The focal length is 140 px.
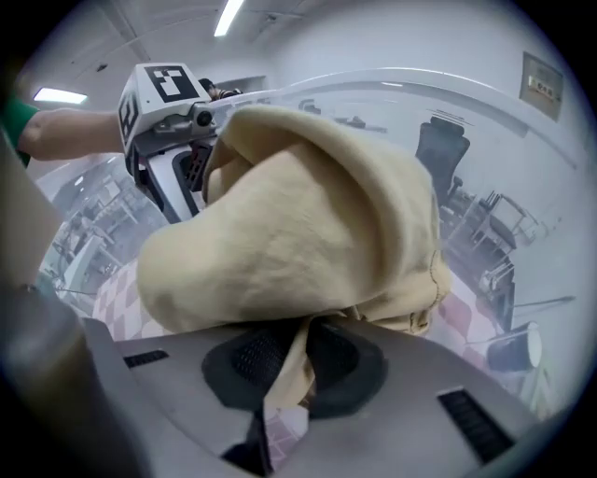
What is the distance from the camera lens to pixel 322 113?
2236 millimetres

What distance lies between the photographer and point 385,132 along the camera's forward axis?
1.625m
